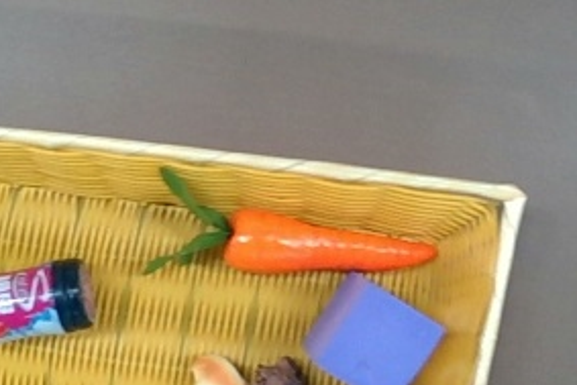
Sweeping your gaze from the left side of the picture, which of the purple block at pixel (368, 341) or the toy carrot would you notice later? The purple block
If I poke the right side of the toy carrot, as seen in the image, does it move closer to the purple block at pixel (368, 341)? No
